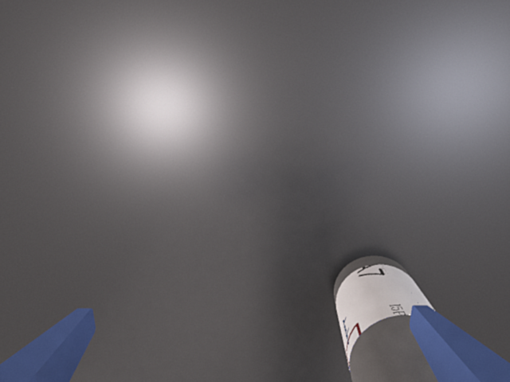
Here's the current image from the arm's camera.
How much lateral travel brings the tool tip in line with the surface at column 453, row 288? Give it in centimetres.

Right 13.3 centimetres

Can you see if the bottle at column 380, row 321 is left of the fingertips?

No

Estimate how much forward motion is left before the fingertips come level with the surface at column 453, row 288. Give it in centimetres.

10.7 centimetres

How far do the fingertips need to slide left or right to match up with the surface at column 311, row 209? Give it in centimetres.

Right 3.9 centimetres

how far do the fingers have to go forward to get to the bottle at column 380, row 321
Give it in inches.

1.6 inches

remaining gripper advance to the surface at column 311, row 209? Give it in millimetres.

123 millimetres

